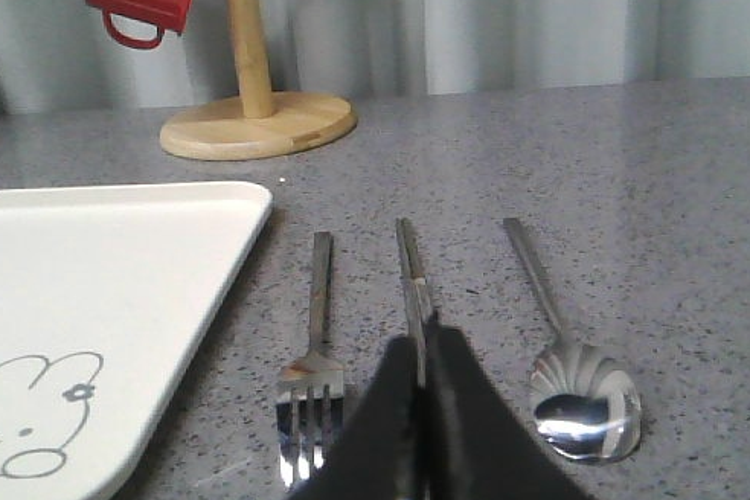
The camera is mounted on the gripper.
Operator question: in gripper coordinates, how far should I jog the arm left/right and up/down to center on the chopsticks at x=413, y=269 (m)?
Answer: 0.004 left, then 0.095 down
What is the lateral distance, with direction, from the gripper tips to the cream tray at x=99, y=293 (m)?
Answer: 0.152 left
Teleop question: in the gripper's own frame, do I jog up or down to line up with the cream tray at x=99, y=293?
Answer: down
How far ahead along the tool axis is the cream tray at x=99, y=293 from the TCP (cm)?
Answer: 21.5
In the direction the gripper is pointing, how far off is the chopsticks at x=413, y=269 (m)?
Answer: 0.226
